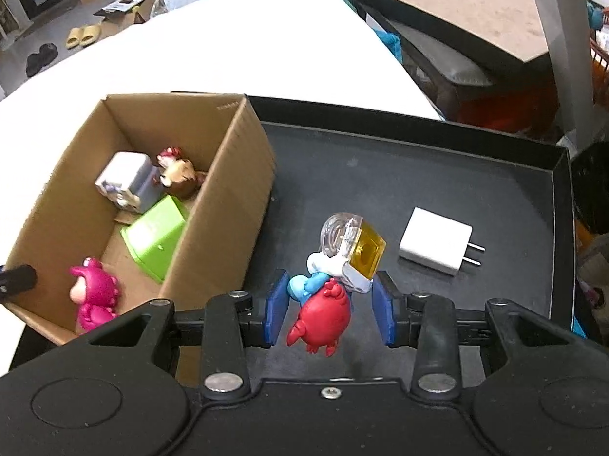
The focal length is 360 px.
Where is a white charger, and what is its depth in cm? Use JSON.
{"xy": [434, 247], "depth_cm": 25.5}
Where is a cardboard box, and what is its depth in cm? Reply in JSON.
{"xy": [233, 181], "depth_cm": 23.4}
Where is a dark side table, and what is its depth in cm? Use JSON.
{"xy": [466, 1], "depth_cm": 57.0}
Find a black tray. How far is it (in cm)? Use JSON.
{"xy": [417, 181], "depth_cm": 31.1}
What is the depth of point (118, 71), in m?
0.496
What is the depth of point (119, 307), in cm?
25.8
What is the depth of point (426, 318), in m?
0.084
